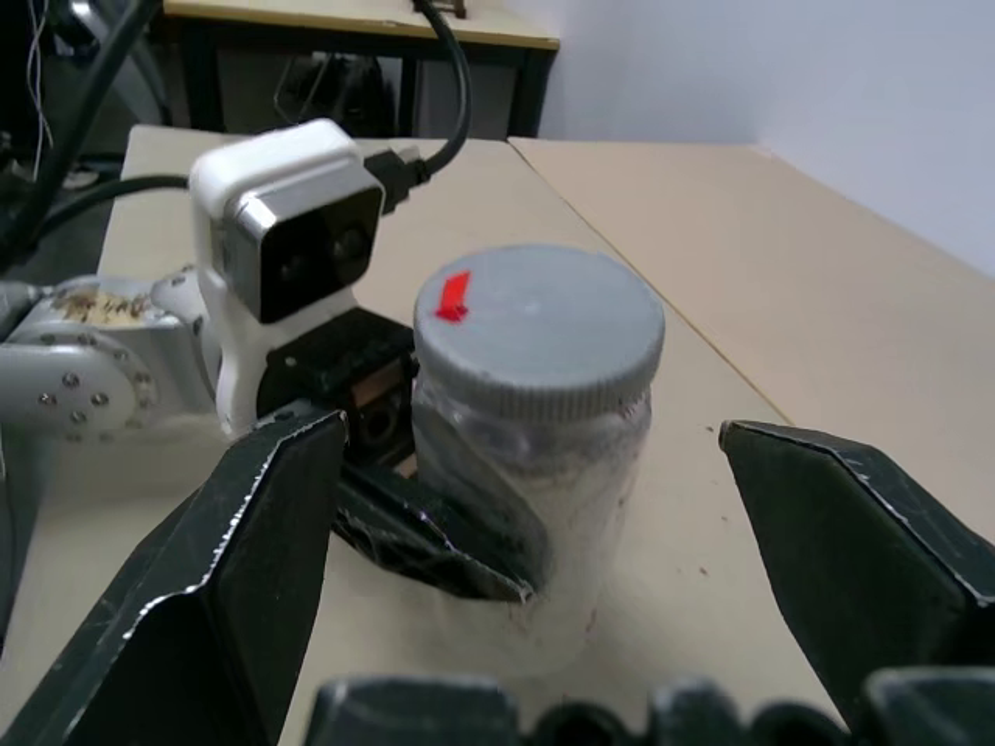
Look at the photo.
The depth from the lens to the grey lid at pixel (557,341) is 120 mm.
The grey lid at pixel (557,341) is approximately 50 mm in width.
